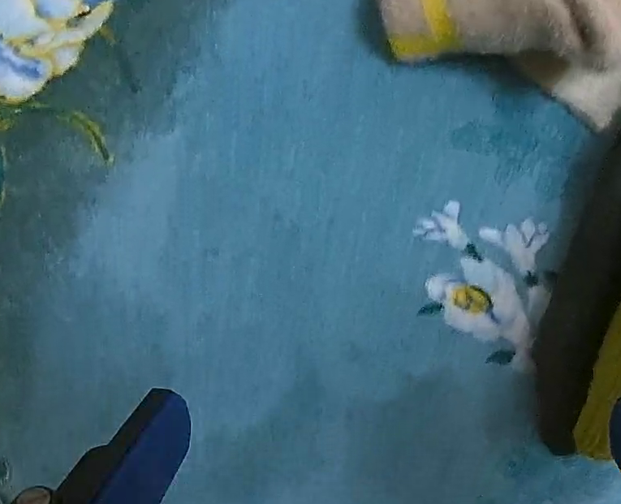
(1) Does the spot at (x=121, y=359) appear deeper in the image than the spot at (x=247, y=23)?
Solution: no
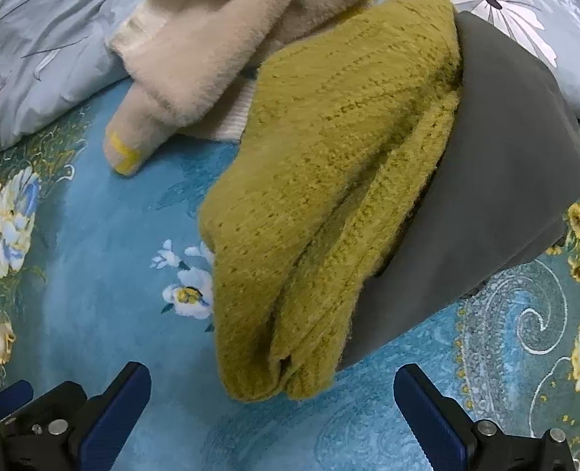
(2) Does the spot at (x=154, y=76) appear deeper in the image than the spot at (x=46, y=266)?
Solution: no
